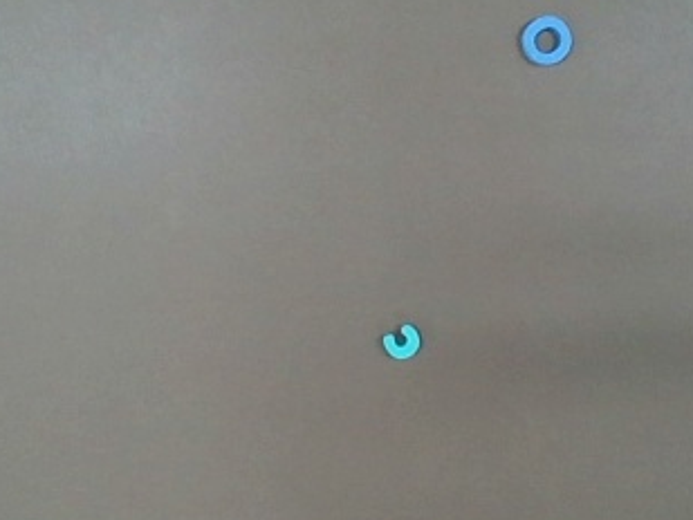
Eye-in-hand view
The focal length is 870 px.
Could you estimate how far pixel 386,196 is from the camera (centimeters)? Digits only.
61.7

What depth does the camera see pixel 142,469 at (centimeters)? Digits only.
64.0

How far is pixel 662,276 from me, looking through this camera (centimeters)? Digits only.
62.8

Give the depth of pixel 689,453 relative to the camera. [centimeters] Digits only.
64.5

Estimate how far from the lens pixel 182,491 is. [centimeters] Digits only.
64.3

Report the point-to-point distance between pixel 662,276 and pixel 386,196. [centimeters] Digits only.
20.9

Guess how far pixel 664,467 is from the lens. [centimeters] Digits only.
64.6

